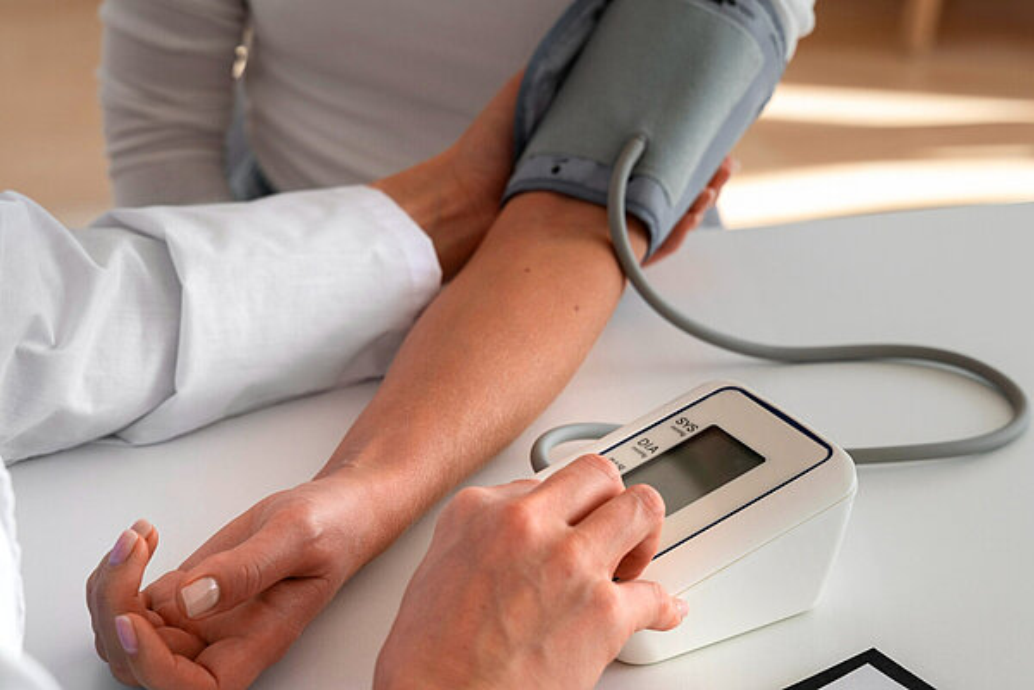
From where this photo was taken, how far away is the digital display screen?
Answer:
around 771 millimeters
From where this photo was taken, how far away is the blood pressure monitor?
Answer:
around 741 millimeters
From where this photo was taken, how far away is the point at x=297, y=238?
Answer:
around 928 millimeters
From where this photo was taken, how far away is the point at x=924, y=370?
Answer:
around 919 millimeters
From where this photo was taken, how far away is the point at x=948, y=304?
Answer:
around 978 millimeters
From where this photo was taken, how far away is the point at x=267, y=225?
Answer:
around 932 millimeters
